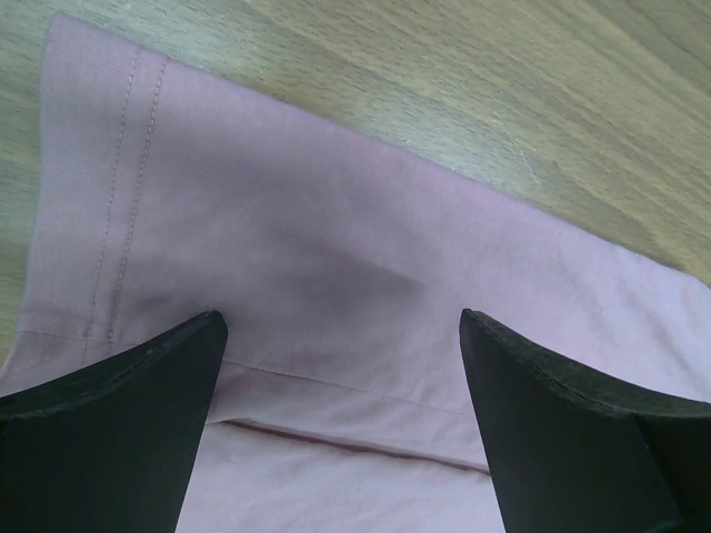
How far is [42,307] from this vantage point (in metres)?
0.14

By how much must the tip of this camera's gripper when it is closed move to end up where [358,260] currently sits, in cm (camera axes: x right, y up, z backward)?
(0.6, 2.1, -1.0)

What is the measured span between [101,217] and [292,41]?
0.261 ft

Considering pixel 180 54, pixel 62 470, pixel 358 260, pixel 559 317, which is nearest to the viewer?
pixel 62 470

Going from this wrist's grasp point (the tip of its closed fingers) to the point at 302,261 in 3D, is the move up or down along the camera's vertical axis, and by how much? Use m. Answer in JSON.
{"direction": "up", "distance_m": 0.020}

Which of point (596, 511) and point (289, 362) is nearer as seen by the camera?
point (596, 511)

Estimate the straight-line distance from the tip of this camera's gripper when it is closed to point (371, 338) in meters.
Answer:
0.03

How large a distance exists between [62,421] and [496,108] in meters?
0.15

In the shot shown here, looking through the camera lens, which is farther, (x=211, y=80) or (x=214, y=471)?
(x=214, y=471)

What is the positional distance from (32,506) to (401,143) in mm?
133

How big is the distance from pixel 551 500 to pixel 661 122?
0.533ft

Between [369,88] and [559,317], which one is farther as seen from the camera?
[559,317]

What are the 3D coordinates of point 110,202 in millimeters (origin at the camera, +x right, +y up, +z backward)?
(-76, 21, -132)

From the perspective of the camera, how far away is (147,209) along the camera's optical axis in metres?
0.14

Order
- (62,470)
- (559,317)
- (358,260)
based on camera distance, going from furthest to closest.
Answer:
(559,317) > (358,260) > (62,470)

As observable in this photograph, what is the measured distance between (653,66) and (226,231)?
17.1cm

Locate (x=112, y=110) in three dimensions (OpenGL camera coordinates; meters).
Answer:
(-0.071, 0.047, -0.125)

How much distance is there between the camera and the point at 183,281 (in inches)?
5.73

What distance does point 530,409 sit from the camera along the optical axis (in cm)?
9.3

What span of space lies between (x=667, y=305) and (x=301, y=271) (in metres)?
0.18

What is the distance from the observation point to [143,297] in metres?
0.14

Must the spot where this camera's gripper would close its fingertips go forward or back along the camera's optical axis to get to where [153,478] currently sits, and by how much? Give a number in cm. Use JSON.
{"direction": "back", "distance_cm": 4.9}

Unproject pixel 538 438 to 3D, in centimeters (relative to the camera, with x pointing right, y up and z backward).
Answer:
(3.7, -3.4, -8.9)

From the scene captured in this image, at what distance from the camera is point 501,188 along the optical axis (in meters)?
0.17

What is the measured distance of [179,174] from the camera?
13.5 cm

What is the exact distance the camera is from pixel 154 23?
12.1 cm

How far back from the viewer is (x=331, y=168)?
146mm
